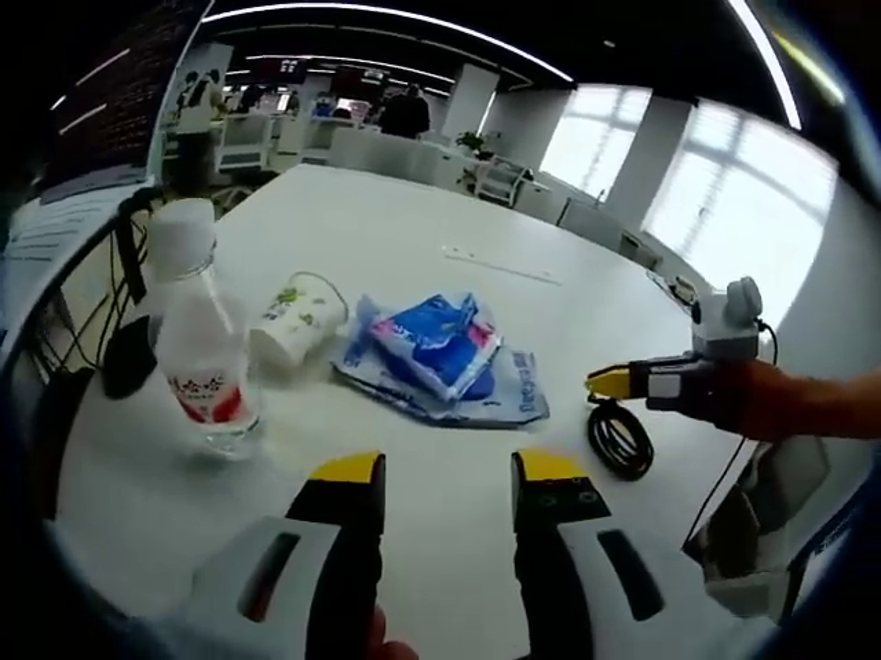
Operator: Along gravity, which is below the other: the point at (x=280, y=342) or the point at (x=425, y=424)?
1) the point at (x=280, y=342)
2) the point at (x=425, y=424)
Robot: 2
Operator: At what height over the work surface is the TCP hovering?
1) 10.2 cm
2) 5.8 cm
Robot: 1
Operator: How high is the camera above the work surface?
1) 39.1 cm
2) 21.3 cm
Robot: 2
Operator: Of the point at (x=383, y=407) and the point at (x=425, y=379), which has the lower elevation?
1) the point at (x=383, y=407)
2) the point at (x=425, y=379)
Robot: 1
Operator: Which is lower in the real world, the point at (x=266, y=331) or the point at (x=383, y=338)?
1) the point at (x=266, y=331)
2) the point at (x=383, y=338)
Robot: 2
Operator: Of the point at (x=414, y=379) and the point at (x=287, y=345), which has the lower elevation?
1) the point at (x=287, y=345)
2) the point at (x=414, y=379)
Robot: 2
